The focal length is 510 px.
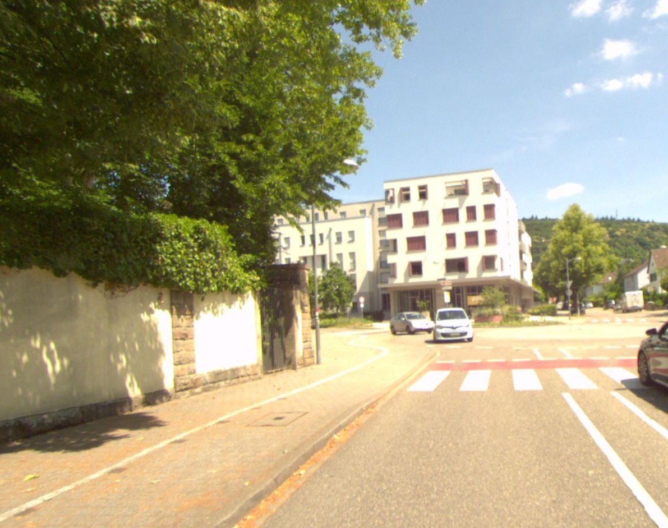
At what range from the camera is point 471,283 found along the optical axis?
54.7m

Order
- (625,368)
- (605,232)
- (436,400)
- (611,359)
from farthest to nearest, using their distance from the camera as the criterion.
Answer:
(605,232) → (611,359) → (625,368) → (436,400)

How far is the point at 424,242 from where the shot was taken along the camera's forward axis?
5889cm

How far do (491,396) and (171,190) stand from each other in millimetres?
9726

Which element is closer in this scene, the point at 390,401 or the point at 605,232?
the point at 390,401

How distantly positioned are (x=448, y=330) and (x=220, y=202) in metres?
11.4

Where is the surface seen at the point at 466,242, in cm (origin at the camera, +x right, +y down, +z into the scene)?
(1524, -260, 5644)

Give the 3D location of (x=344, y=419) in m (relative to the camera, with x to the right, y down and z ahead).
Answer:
(0.21, 2.23, 7.40)

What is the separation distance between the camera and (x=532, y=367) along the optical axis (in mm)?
12276

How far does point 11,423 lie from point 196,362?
3449 millimetres

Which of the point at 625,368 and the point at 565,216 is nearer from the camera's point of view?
the point at 625,368

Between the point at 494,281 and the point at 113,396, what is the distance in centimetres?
5050

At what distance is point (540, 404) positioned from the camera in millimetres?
7666

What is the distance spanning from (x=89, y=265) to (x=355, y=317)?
5200cm

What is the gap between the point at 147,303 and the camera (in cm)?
920

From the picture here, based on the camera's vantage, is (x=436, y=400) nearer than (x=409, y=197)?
Yes

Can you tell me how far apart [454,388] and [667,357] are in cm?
430

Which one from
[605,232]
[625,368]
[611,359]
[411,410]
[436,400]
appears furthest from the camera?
[605,232]

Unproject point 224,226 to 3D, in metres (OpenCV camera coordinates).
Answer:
(-2.34, -0.85, 13.45)

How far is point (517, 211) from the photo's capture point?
7106cm

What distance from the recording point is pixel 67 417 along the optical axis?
7.62m

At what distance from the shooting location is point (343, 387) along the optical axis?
11.0 m

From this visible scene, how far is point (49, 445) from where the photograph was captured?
7.30 metres
